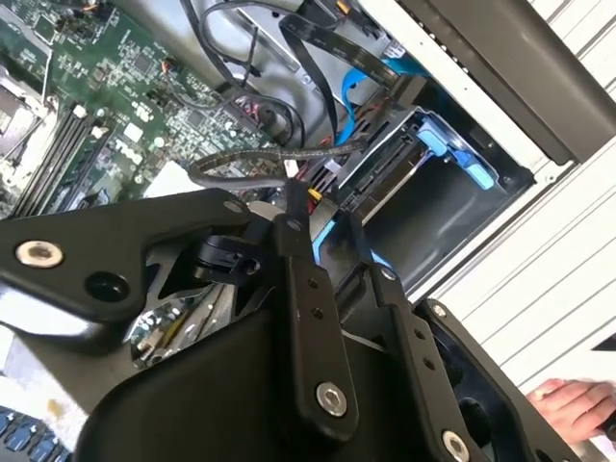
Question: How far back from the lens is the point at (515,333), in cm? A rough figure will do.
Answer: 41 cm

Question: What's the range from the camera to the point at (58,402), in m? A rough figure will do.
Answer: 0.06 m

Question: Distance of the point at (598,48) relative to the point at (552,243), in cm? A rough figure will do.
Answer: 17 cm

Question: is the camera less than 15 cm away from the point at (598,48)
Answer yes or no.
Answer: no

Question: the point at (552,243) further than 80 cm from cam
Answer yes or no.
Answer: no

